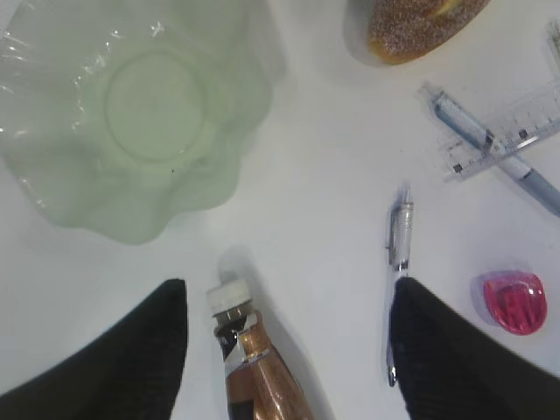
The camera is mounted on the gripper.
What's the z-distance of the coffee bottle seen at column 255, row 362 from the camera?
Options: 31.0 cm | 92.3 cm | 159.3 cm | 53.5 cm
31.0 cm

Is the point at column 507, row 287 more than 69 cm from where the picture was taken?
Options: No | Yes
No

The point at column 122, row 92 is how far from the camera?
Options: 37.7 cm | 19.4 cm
37.7 cm

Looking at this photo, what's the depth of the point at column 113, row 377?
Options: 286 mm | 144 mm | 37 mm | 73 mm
73 mm

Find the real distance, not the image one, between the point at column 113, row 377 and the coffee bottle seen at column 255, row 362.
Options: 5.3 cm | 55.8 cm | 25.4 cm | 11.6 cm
25.4 cm

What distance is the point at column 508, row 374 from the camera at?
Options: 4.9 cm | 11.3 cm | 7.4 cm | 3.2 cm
7.4 cm

